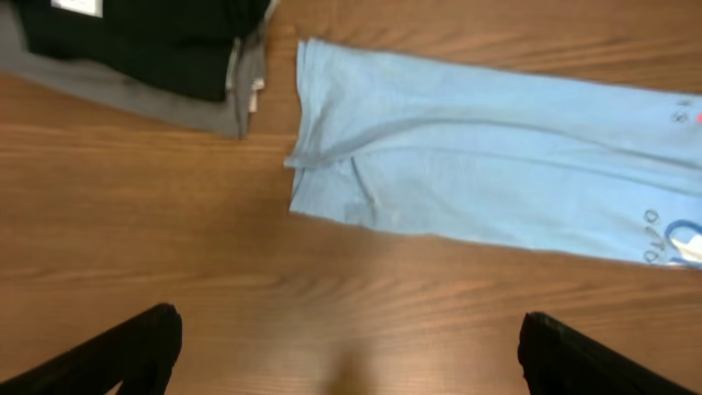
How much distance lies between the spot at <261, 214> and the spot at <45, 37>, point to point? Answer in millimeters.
around 236 millimeters
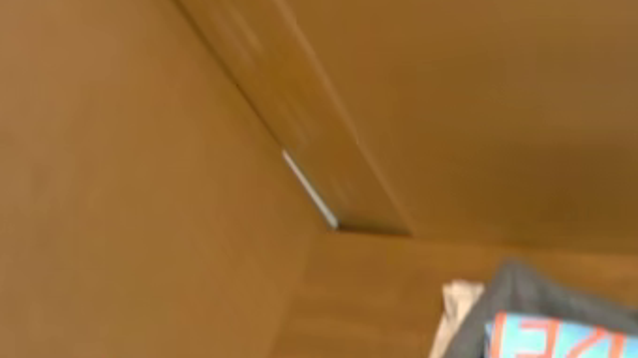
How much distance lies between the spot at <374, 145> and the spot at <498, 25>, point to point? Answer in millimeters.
around 193 millimeters
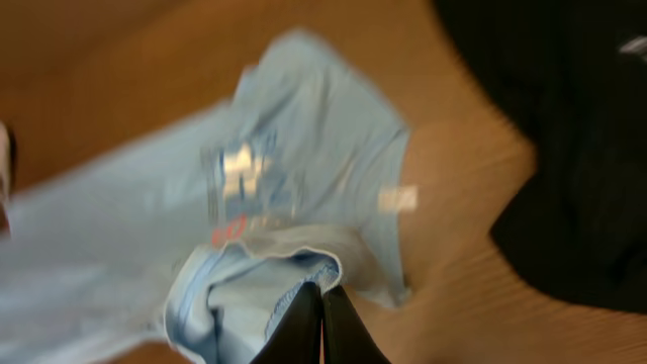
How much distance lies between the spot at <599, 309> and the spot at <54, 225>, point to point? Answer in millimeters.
around 716 millimeters
